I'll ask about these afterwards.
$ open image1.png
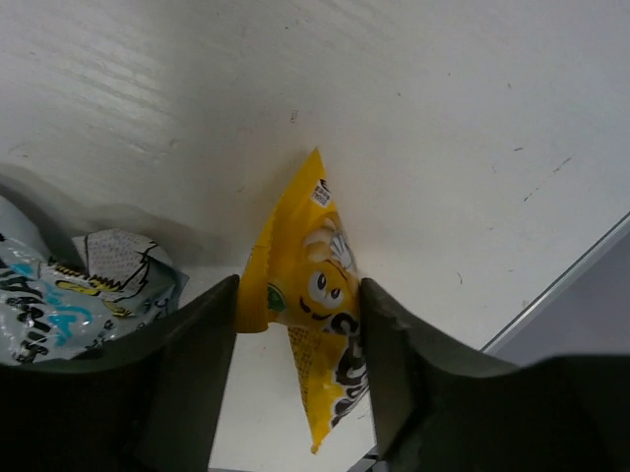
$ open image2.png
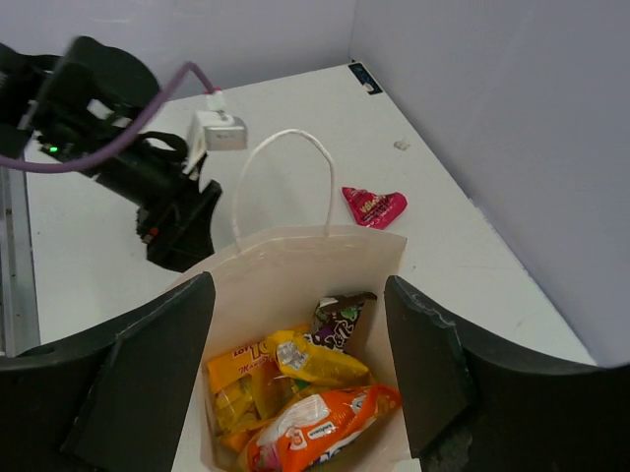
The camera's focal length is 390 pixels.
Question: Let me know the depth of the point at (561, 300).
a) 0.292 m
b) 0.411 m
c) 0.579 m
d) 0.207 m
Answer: c)

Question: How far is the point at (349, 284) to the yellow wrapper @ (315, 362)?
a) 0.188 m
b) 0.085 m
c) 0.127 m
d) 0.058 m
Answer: b)

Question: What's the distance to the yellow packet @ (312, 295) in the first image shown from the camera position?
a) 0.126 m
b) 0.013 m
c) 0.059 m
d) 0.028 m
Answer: a)

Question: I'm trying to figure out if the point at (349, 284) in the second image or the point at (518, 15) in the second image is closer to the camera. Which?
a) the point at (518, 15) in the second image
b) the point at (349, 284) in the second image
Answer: b)

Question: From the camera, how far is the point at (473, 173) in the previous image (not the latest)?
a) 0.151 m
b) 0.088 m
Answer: a)

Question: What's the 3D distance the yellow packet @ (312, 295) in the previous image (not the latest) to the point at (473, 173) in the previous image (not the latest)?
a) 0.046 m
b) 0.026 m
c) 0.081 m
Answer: c)

